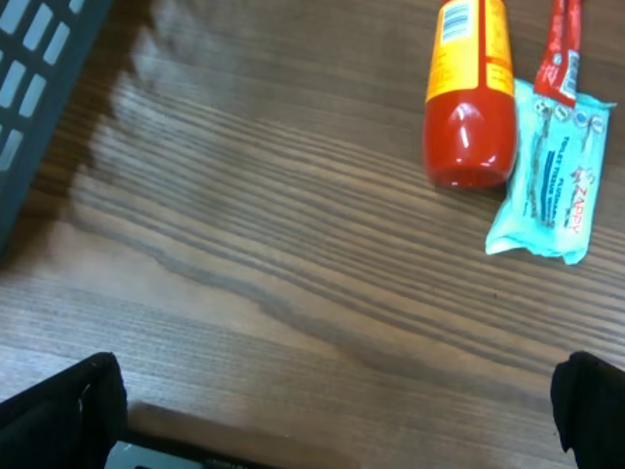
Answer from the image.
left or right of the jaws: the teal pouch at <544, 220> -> Should be right.
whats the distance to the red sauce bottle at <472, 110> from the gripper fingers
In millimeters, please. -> My estimate: 226 millimeters.
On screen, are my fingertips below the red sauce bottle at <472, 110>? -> Yes.
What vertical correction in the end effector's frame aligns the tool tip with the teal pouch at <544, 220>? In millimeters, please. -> It's 66 millimeters down in the gripper's frame.
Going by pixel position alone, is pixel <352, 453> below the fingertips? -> Yes.
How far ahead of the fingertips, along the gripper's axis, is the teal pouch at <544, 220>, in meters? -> 0.205 meters.
